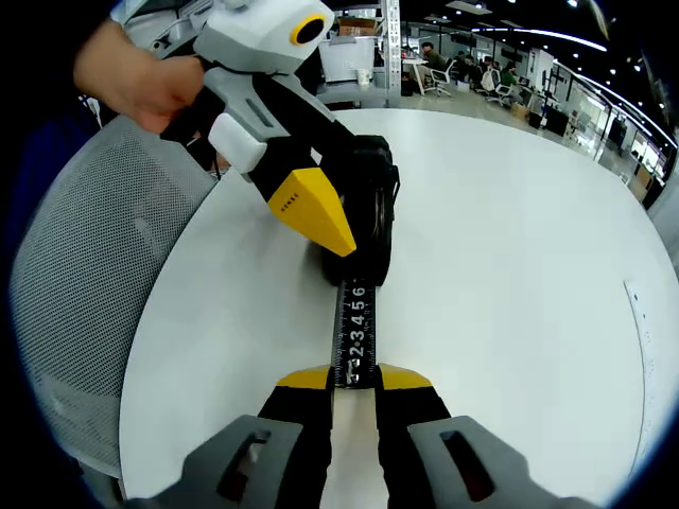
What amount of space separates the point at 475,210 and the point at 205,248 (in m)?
0.282

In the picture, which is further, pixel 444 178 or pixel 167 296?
pixel 444 178

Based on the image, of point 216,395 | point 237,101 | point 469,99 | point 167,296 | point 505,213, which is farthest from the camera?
point 469,99

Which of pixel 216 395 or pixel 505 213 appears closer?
pixel 216 395

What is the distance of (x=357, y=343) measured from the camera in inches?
4.69

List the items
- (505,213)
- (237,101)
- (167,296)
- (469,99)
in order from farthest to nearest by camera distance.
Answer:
(469,99) → (505,213) → (167,296) → (237,101)

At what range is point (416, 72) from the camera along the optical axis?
3003 millimetres

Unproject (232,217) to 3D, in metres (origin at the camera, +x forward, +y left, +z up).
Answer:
(0.226, 0.129, 0.047)

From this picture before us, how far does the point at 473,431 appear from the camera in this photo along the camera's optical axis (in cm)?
4.7

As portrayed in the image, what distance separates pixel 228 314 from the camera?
156 millimetres

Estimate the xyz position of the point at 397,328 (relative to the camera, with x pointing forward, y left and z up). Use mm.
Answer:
(141, -32, -45)

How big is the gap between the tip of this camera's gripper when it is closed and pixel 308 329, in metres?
0.040

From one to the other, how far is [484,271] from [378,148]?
0.125m

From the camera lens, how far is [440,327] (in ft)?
0.450

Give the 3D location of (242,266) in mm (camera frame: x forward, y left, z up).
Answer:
(183, 93, -6)

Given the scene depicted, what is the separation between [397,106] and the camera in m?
0.776

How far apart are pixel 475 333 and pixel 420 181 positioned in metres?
0.171

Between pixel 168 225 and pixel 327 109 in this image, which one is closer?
pixel 327 109

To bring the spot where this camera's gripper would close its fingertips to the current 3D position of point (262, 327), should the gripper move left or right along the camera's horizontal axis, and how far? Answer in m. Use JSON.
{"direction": "left", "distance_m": 0.066}

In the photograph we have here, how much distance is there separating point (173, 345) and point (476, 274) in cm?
26.0

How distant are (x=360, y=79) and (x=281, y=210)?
110.9 cm

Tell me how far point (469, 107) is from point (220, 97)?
14.709 feet

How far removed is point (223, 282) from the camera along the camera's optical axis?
0.174 m

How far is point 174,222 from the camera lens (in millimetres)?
237

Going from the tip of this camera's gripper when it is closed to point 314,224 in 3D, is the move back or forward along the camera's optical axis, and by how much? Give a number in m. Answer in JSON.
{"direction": "back", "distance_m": 0.020}

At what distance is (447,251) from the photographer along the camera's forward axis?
6.81 inches

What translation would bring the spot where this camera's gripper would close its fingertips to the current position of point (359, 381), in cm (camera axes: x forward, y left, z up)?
(-1.7, -0.2, -0.3)
